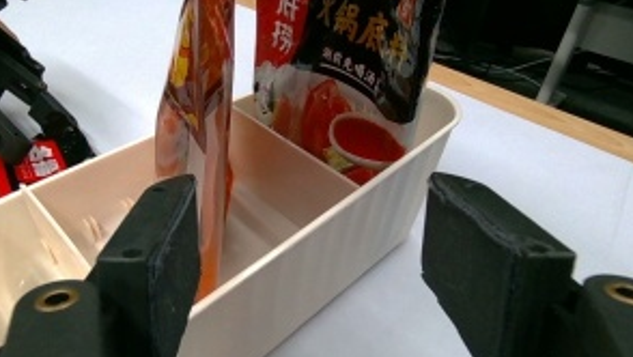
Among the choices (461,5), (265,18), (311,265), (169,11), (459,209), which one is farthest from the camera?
(461,5)

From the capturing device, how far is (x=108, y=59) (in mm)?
455

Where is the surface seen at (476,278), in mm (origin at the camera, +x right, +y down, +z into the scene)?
(28, 17, 84)

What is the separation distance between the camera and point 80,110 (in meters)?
0.384

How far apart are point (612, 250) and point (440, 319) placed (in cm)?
13.4

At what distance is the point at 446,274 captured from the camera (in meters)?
0.095

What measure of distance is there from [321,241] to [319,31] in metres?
0.117

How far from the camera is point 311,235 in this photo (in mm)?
177

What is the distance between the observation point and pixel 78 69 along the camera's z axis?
0.436 meters

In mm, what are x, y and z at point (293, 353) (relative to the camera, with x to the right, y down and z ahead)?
(-12, 87, 230)

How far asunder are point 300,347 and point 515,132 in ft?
0.897

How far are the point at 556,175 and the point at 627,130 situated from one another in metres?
1.542

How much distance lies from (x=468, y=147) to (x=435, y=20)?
0.698 ft

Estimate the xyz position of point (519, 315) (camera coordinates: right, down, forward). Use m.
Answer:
(0.031, 0.021, 0.076)

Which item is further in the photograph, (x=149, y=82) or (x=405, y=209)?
(x=149, y=82)

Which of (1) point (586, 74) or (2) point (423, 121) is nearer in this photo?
(2) point (423, 121)

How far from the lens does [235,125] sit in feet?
0.958

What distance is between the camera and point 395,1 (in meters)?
0.203

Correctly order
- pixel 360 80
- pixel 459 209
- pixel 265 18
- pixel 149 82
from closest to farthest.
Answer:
pixel 459 209
pixel 360 80
pixel 265 18
pixel 149 82

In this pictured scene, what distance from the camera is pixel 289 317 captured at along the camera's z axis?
21.2 cm

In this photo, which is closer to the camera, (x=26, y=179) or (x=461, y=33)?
(x=26, y=179)

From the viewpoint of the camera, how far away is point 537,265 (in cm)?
7.3

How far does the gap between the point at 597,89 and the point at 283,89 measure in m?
1.909
